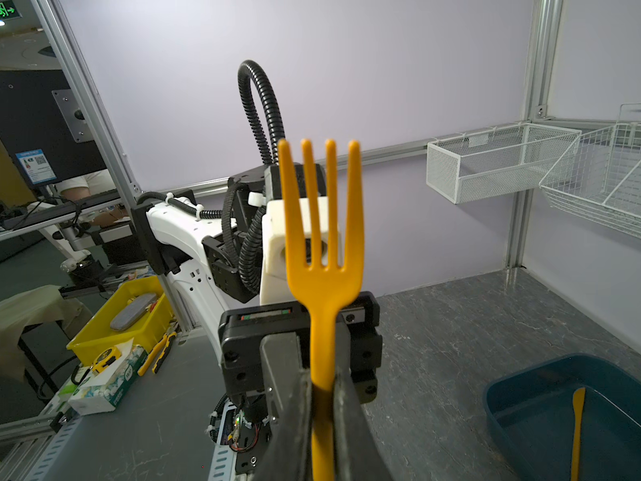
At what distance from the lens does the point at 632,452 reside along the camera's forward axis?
16.02 inches

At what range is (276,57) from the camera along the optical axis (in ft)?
1.913

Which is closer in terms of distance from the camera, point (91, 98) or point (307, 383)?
point (307, 383)

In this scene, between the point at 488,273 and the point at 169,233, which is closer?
the point at 169,233

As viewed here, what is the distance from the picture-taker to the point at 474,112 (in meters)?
0.672

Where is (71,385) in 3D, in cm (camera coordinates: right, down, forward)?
(-61.0, 33.1, 67.2)

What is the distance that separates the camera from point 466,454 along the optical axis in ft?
1.460

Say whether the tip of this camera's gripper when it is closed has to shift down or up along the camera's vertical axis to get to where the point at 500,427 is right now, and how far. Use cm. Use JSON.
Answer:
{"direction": "down", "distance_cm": 21.2}

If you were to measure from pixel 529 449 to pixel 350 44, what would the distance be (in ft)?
2.549

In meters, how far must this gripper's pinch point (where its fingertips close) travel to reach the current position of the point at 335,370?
0.014

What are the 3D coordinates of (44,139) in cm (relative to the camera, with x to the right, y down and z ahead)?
(-65.2, -22.4, 62.8)

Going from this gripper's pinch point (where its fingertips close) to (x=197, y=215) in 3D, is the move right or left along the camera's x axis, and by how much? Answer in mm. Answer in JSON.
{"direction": "left", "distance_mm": 171}

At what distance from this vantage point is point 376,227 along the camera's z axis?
2.501 ft

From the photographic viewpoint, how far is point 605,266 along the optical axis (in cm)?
59.7

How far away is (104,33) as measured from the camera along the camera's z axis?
1.768 ft

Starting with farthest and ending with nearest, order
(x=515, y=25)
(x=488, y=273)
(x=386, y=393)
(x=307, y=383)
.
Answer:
1. (x=488, y=273)
2. (x=515, y=25)
3. (x=386, y=393)
4. (x=307, y=383)

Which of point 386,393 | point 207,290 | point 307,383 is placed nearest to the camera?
point 307,383

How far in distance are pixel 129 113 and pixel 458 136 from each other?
2.552 ft

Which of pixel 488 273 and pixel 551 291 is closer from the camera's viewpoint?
pixel 551 291

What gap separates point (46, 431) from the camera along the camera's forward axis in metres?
0.602

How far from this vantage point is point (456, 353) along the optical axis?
0.604 m

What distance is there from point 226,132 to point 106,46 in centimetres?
27.4

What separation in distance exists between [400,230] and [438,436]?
457mm

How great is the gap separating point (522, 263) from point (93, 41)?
121.1cm

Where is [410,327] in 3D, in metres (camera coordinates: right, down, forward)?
(0.228, 0.205, 0.691)

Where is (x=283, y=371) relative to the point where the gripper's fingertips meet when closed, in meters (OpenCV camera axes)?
(-0.017, 0.014, 0.041)

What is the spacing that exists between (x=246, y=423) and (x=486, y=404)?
0.434 metres
